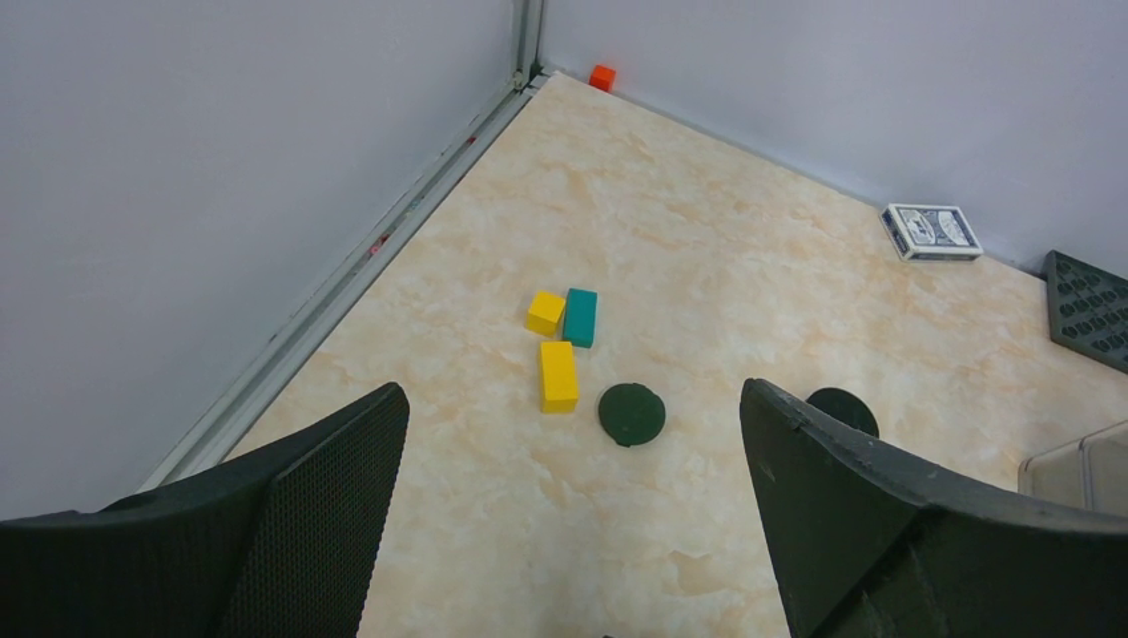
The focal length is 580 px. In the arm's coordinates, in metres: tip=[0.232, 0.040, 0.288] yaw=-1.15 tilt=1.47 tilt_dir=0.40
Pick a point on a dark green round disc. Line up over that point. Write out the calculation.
Dark green round disc: pixel (632, 411)
Where the gripper would land: (501, 586)
Offset right in the picture: about 0.091 m
Offset up in the picture: about 0.128 m
Picture right, in the arm's axes = (cos(yaw), sin(yaw)) = (cos(-1.15), sin(-1.15)) = (0.408, -0.913)
Picture up, in the arm's axes = (-sin(yaw), cos(yaw)) = (0.913, 0.408)
Move = offset right * picture right + offset up * picture up = 0.091 * (0.408, -0.913) + 0.128 * (0.913, 0.408) = (0.154, -0.031) m
Goal = tip + move = (0.232, 0.040) + (0.154, -0.031) = (0.386, 0.009) m
Distance to move = sqrt(0.154^2 + (-0.031)^2) = 0.157 m
Lined up to begin with (within 0.02 m)? 0.157 >= 0.02, so no
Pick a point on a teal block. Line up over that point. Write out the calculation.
Teal block: pixel (581, 298)
Where the gripper would land: (501, 586)
Offset right in the picture: about 0.051 m
Offset up in the picture: about 0.227 m
Picture right, in the arm's axes = (cos(yaw), sin(yaw)) = (cos(-1.15), sin(-1.15)) = (0.408, -0.913)
Picture up, in the arm's axes = (-sin(yaw), cos(yaw)) = (0.913, 0.408)
Move = offset right * picture right + offset up * picture up = 0.051 * (0.408, -0.913) + 0.227 * (0.913, 0.408) = (0.228, 0.046) m
Goal = tip + move = (0.232, 0.040) + (0.228, 0.046) = (0.460, 0.086) m
Distance to move = sqrt(0.228^2 + 0.046^2) = 0.233 m
Lined up to begin with (within 0.02 m)? 0.233 >= 0.02, so no
